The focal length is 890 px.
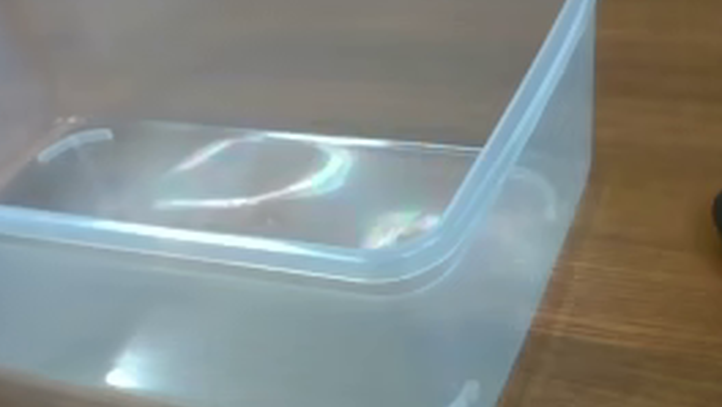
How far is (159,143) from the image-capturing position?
461mm

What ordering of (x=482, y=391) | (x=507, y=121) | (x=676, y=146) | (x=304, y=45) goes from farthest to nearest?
1. (x=304, y=45)
2. (x=676, y=146)
3. (x=482, y=391)
4. (x=507, y=121)

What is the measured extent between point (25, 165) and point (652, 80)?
0.311 m

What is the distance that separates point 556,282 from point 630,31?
18.6cm

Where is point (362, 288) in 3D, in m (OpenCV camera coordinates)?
(0.001, 0.020, 0.205)

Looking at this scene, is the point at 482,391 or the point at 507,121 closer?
the point at 507,121

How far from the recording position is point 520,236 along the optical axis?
0.263 m

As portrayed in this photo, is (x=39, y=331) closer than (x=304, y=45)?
Yes

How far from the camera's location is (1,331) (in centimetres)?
32.0

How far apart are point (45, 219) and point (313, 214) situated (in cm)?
15.4

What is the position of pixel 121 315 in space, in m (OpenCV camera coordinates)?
(-0.068, 0.033, 0.266)

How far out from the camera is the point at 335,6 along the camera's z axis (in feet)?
1.241

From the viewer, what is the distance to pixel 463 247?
0.680 ft

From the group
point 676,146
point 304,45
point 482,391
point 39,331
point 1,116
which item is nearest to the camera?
point 482,391

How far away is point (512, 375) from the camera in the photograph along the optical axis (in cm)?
29.3

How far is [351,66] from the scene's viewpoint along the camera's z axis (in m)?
0.393

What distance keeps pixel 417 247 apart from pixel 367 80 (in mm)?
199

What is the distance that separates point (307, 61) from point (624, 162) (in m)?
0.144

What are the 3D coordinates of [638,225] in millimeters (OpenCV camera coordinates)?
(108, 8, 335)

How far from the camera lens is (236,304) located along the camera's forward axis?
0.235m

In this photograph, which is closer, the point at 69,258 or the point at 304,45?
the point at 69,258

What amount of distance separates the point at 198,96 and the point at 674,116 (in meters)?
0.222

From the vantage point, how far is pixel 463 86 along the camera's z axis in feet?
1.220
